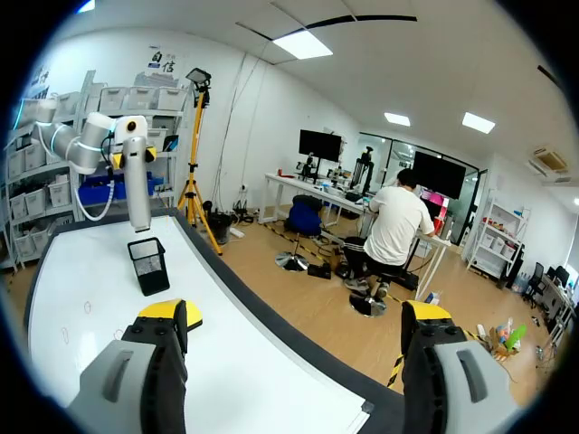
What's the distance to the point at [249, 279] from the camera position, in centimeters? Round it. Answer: Approximately 162 centimeters.
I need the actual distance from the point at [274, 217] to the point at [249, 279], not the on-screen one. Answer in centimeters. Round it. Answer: I'd say 148 centimeters.
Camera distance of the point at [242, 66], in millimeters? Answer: That's 2114 millimeters.
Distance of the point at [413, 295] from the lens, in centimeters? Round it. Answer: Around 171 centimeters.
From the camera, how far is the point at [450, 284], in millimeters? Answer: About 2020 millimeters.
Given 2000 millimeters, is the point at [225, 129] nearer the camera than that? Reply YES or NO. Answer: NO
